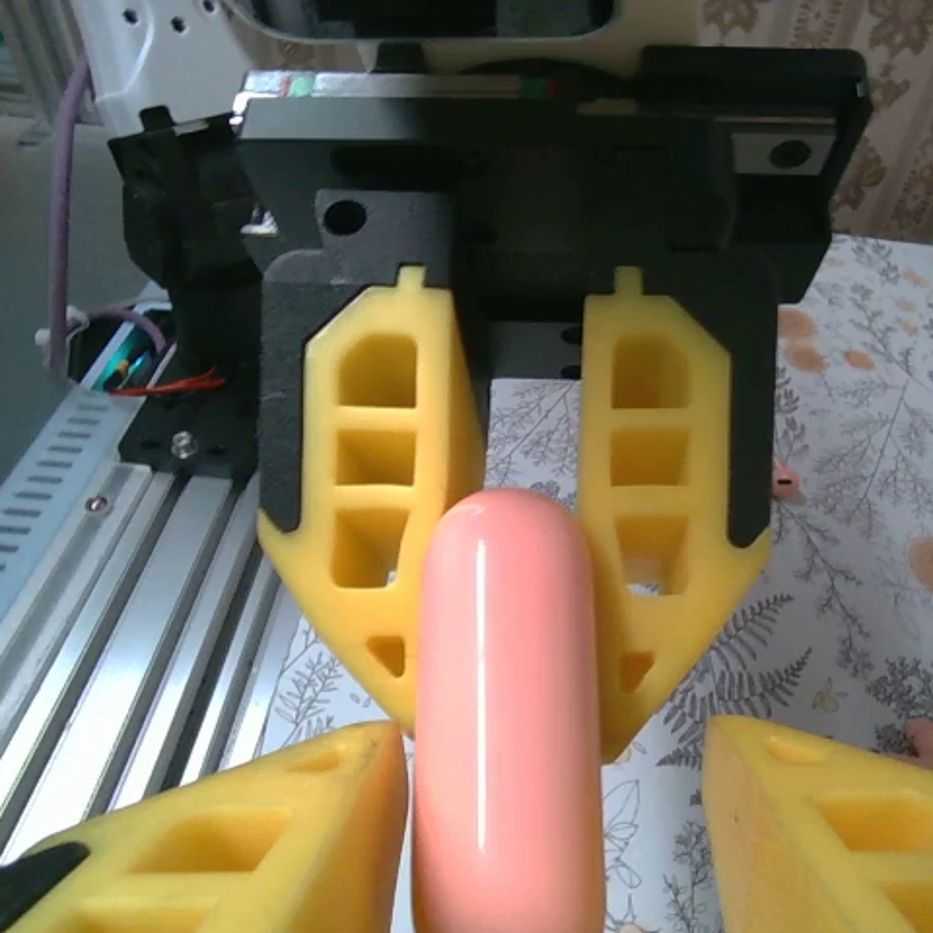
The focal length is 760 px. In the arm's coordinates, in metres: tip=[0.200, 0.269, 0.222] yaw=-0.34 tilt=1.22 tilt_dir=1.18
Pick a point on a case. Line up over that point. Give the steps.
Case: at (502, 700)
Where the gripper would land: (555, 755)
Offset right in the picture ≈ -0.007 m
Offset up in the picture ≈ 0.000 m
Picture right, in the arm's axes = (cos(yaw), sin(yaw)) = (cos(-0.34), sin(-0.34)) = (0.943, -0.333)
Picture up, in the arm's axes = (-sin(yaw), cos(yaw)) = (0.333, 0.943)
Move = offset right * picture right + offset up * picture up = -0.007 * (0.943, -0.333) + 0.000 * (0.333, 0.943) = (-0.007, 0.002) m
Target = tip + move = (0.200, 0.269) + (-0.007, 0.002) = (0.193, 0.271) m
Length of the move = sqrt((-0.007)^2 + 0.002^2) = 0.007 m
Lined up already (within 0.02 m)? 0.007 < 0.02, so yes
